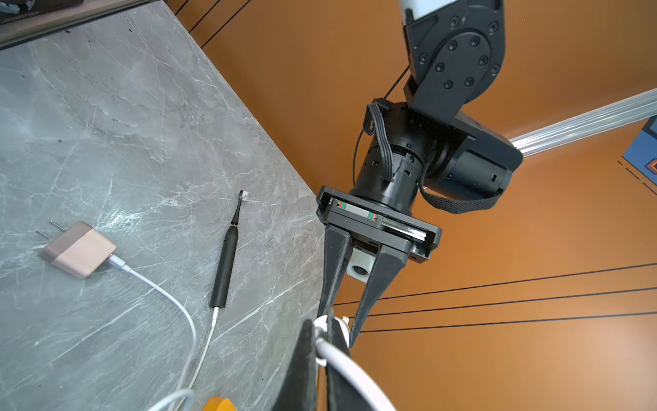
[request] What depth would a depth sensor at the camera report for the black toothbrush @ (223,271) in centimeters? Number only.
[reply] 39.8
[request] I'd like the distance from the camera to the pink adapter @ (82,249). Measure in centimeters. Number only.
[reply] 25.1
[request] Determine whether point (189,130) or point (512,81) is closer to the camera.
[reply] point (189,130)
[request] Depth-wise, which is further back, point (332,176) or point (148,202)?
[reply] point (332,176)
[request] How far is point (148,202) to the pink adapter @ (82,249) in centimeters? Number only.
[reply] 10.3
[request] Find the real distance, not the image one, between point (332,176) and the black toothbrush @ (223,271). Measure in centimeters. Number only.
[reply] 49.5
[request] What's the distance to point (90,133) from the camera position in centimeters? Number only.
[reply] 30.4
[request] Pick the farther one: point (231,365) or point (200,148).
[reply] point (200,148)
